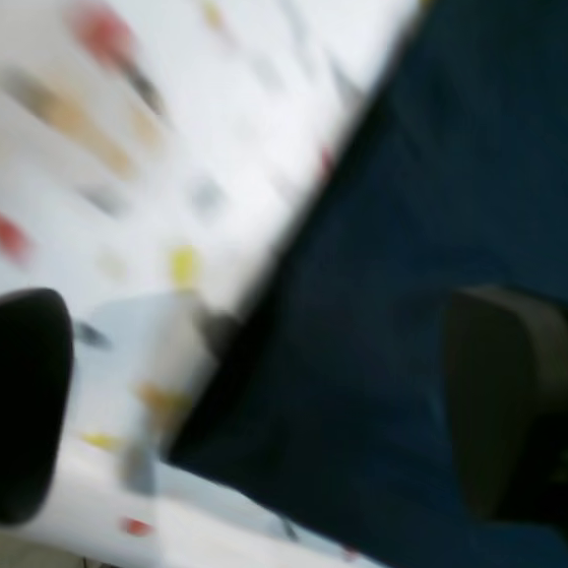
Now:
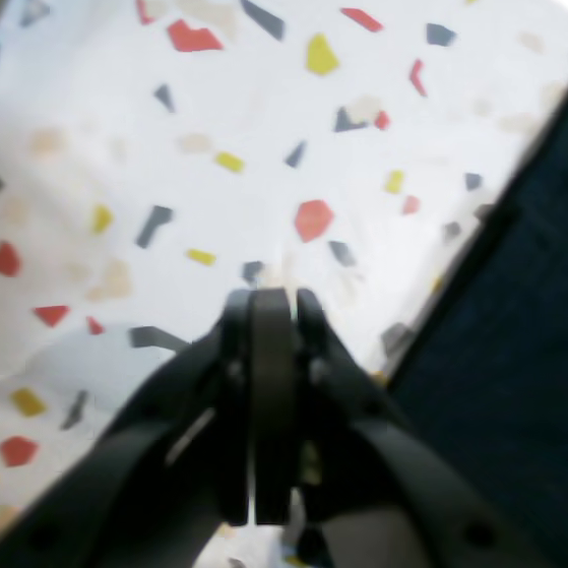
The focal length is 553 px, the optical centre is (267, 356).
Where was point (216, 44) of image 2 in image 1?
out of view
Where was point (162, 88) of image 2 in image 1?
out of view
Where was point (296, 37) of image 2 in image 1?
out of view
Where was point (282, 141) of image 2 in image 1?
out of view
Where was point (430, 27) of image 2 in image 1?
out of view
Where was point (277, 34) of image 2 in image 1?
out of view
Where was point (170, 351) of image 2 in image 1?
out of view
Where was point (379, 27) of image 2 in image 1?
out of view
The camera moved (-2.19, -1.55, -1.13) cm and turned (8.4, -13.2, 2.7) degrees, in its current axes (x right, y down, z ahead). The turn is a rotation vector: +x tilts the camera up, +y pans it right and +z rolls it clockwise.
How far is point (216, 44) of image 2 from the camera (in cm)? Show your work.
Same point in image 1: out of view, so can't triangulate
Estimated depth ≈ 16.7 cm
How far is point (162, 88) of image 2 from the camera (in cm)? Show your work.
Same point in image 1: out of view, so can't triangulate
Estimated depth ≈ 16.4 cm
